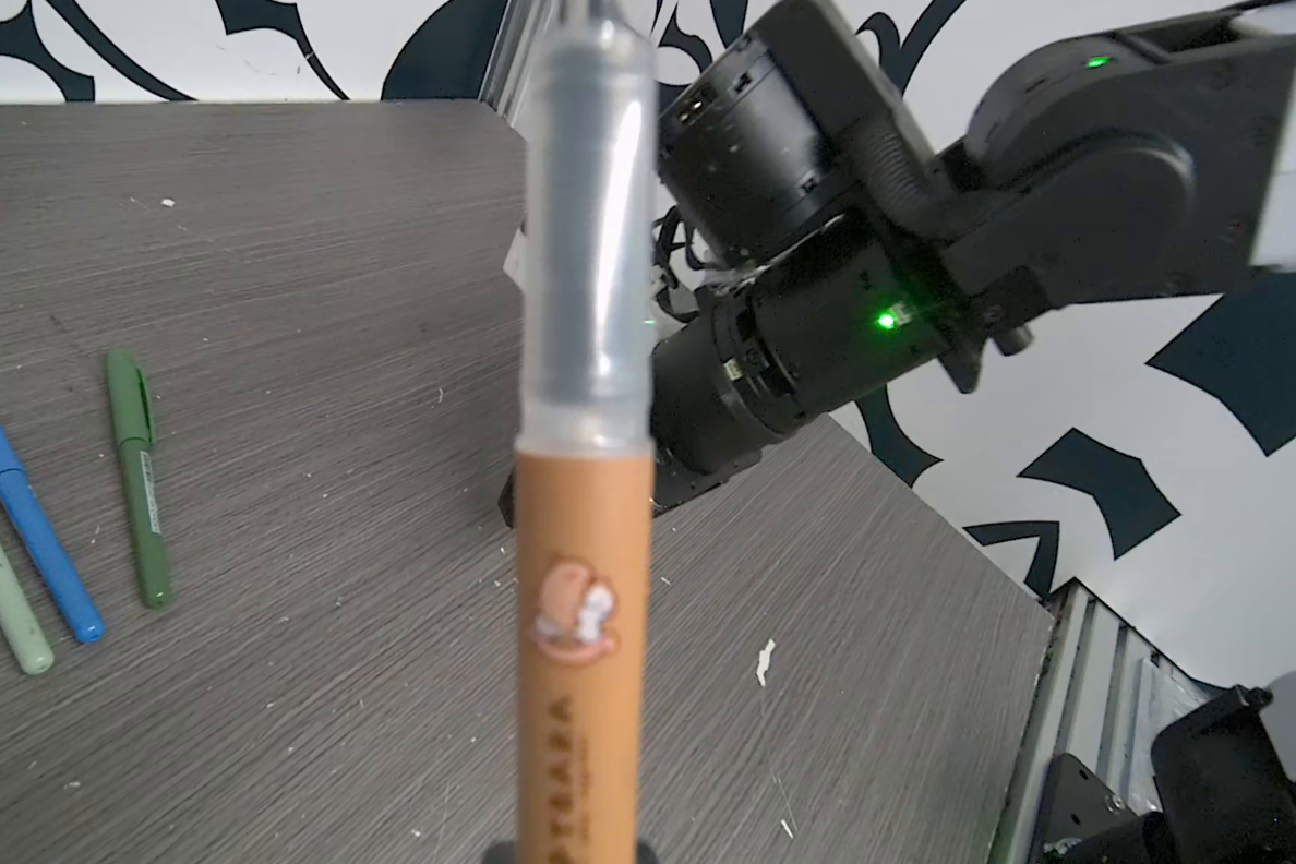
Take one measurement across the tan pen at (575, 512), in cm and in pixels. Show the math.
True size ≈ 1.1 cm
Edge pixels: (516, 511), (649, 515)
Apparent size = √((649 − 516)² + (515 − 511)²) = 133 px
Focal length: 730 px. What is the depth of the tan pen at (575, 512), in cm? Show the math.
Distance = focal length × true size / apparent size = 730 × 1.1 / 133 = 6.0 cm
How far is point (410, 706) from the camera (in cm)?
32.3
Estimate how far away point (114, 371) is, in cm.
35.8
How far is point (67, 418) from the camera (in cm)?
34.4
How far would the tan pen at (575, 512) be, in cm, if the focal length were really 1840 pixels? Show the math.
Distance = focal length × true size / apparent size = 1840 × 1.1 / 133 = 15.2 cm
